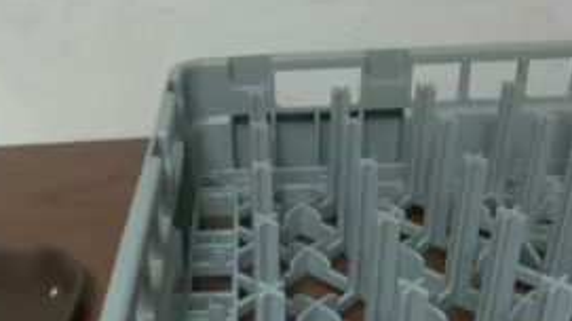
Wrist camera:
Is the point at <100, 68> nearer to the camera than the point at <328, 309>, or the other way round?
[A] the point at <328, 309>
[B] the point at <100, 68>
A
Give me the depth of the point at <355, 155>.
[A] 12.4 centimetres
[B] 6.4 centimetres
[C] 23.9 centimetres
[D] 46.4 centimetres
D
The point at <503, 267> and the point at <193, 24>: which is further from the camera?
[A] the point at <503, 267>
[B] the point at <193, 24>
B
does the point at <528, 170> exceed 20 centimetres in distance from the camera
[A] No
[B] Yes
B
